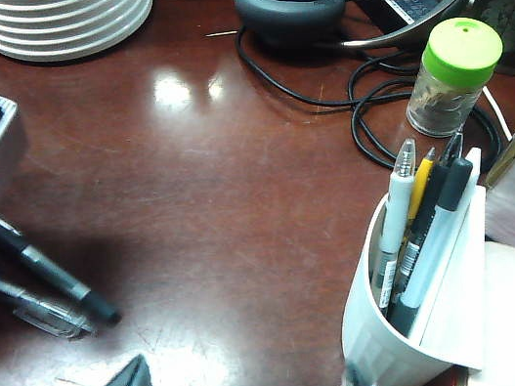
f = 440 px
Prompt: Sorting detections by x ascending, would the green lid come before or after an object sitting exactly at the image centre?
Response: after

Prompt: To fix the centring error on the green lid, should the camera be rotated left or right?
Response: right

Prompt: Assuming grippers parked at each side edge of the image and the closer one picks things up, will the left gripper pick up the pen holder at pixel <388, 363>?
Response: no

